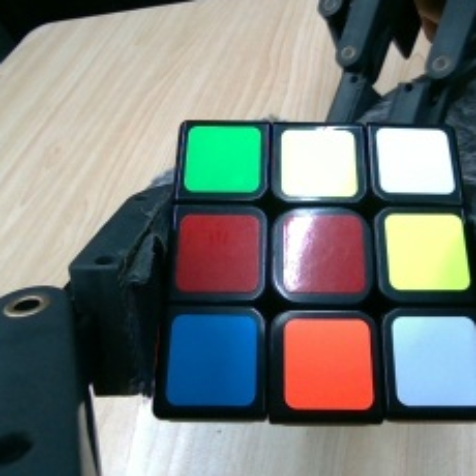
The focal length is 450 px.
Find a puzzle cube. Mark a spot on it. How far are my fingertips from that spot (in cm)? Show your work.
Where the fingertips would meet: at (323, 235), depth ≈ 11.2 cm
Puzzle cube: at (323, 270), depth ≈ 8.4 cm
Forward = object depth - fingertip depth = 8.4 - 11.2 = -2.8 cm
Right of the fingertips ≈ -0.2 cm
Down from the fingertips ≈ 0.6 cm
Total distance = sqrt(forward^2 + right^2 + down^2) = sqrt((-2.8)^2 + (-0.2)^2 + 0.6^2) = 2.9 cm
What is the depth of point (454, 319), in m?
0.079
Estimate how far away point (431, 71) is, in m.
0.143
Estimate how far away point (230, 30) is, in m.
0.449
